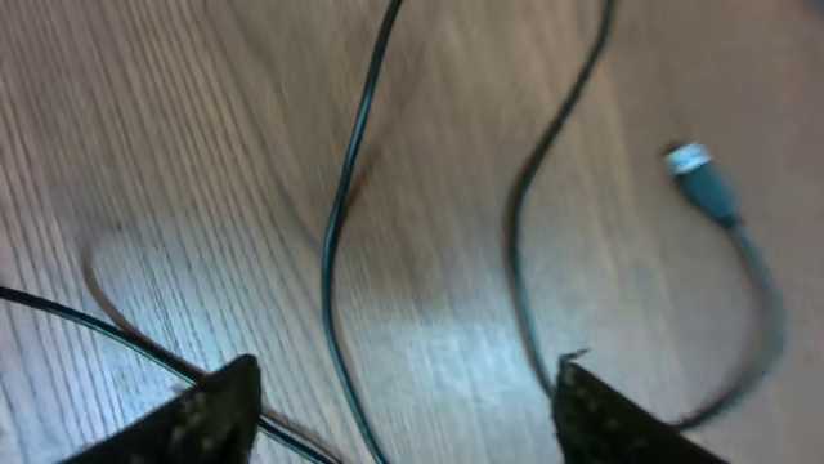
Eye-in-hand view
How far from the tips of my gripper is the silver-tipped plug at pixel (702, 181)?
Close to 19.6 cm.
